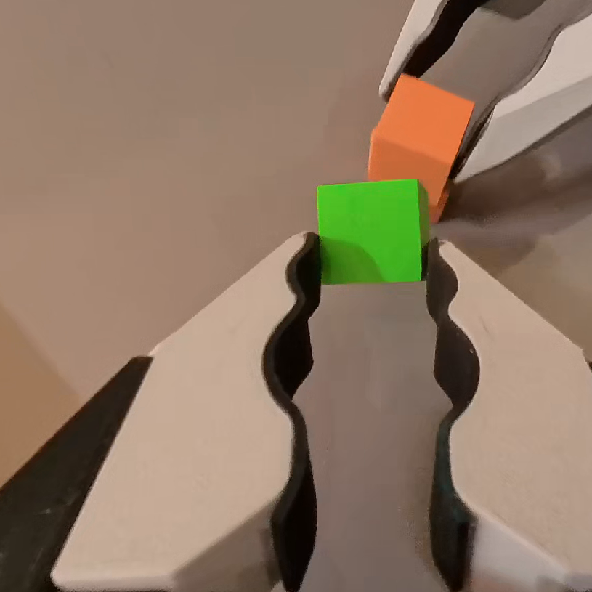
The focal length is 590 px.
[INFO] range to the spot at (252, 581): 0.070 meters.
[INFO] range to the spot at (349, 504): 0.188 meters.
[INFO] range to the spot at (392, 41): 0.248 meters.
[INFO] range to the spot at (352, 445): 0.194 meters.
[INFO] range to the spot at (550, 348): 0.092 meters.
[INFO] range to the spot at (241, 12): 0.255 meters.
